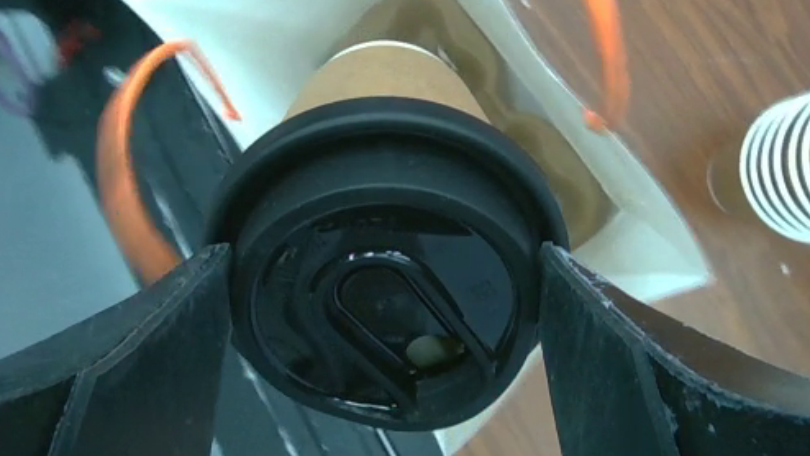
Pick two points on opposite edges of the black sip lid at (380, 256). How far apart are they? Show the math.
Actual size ~ 7.5 cm
Edges: (332, 412), (429, 102)
Size in the image = sqrt((429 - 332)**2 + (412 - 102)**2) = 325 px
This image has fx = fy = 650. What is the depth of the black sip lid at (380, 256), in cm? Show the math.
Distance from the camera = focal length * actual size / size in the image = 650 * 7.5 / 325 = 15.0 cm
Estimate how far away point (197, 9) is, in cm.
28.1
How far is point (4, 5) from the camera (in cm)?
45.4
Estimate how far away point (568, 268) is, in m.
0.120
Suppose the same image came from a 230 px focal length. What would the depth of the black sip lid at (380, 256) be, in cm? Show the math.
Distance from the camera = focal length * actual size / size in the image = 230 * 7.5 / 325 = 5.3 cm
